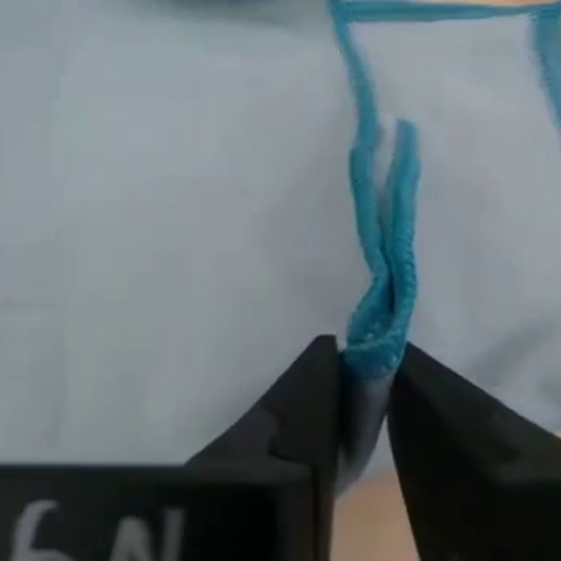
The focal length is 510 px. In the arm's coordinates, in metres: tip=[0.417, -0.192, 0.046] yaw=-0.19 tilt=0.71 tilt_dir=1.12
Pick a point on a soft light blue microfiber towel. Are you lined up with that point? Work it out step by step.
Soft light blue microfiber towel: pixel (158, 147)
Where the gripper would land, going straight down: (297, 393)
Gap right in the picture ≈ -0.050 m
Gap up in the picture ≈ 0.079 m
Picture right, in the arm's axes = (cos(yaw), sin(yaw)) = (cos(-0.19), sin(-0.19)) = (0.982, -0.189)
Picture up, in the arm's axes = (-sin(yaw), cos(yaw)) = (0.189, 0.982)
Move = gap right × picture right + gap up × picture up = -0.050 × (0.982, -0.189) + 0.079 × (0.189, 0.982) = (-0.034, 0.087) m
Goal = tip + move = (0.417, -0.192) + (-0.034, 0.087) = (0.383, -0.105) m
Length of the move = √((-0.034)² + 0.087²) = 0.093 m
Lined up (within 0.02 m)? 0.093 ≥ 0.02, so no
